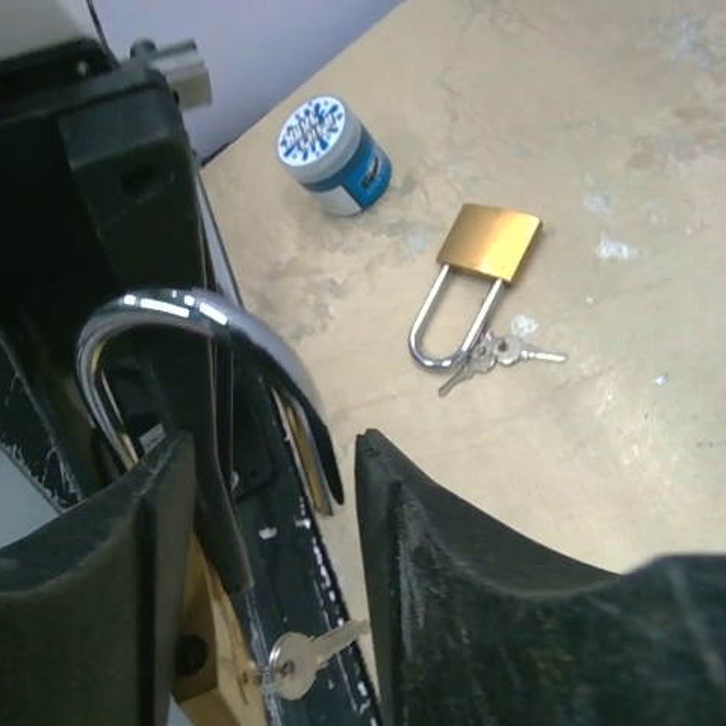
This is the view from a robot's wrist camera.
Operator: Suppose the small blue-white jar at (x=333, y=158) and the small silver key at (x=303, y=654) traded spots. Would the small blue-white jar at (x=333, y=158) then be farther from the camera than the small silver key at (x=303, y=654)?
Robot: No.
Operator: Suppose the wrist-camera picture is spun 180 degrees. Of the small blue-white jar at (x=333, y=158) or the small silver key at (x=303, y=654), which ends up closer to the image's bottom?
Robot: The small blue-white jar.
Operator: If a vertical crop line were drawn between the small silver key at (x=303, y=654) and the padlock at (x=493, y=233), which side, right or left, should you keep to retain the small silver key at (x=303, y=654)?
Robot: Left.
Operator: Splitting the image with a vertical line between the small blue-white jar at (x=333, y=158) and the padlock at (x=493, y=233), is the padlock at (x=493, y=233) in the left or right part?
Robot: Right.
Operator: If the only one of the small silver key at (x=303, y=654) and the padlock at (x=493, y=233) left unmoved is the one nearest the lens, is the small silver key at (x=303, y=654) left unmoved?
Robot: Yes.
